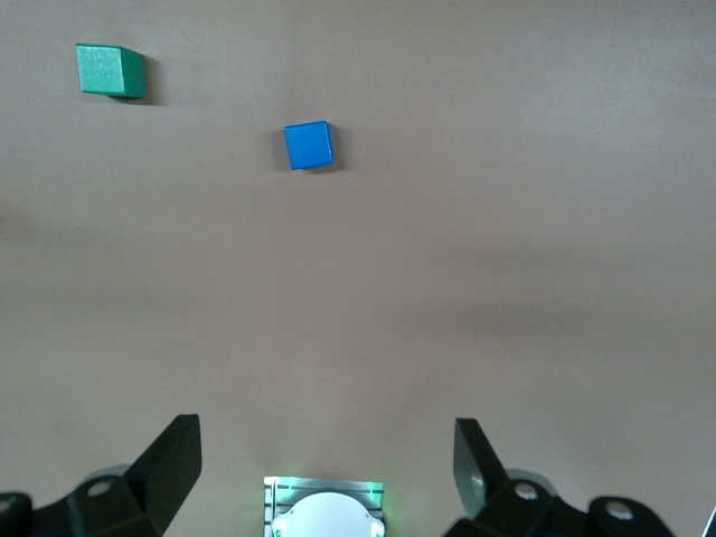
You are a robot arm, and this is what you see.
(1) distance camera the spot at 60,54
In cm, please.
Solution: Maybe 51.0 cm.
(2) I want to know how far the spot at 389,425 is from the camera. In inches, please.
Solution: 26.4 in or so.
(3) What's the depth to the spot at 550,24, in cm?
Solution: The depth is 50.6 cm.
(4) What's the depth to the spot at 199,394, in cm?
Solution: The spot at 199,394 sits about 65.1 cm away.
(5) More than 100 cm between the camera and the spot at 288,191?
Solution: no
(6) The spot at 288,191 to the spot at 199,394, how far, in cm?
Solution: Looks like 33.7 cm.
